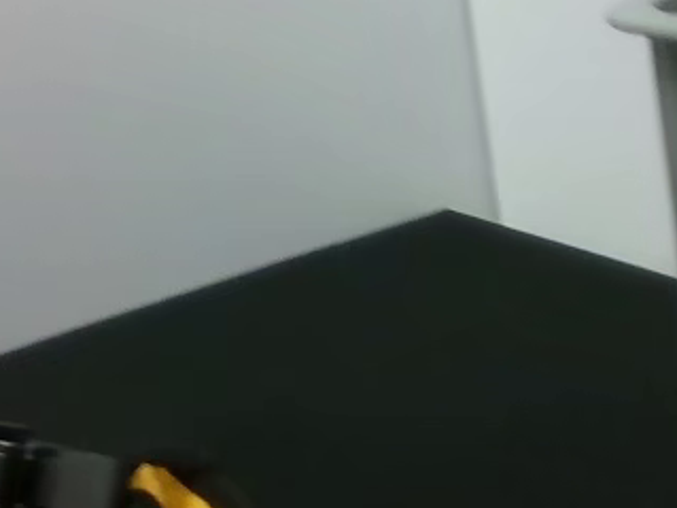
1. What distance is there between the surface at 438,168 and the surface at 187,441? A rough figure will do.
323 mm.
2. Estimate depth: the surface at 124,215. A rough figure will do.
791 mm.
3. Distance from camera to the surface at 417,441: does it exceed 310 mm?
Yes.
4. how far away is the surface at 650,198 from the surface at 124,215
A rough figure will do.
316 mm.
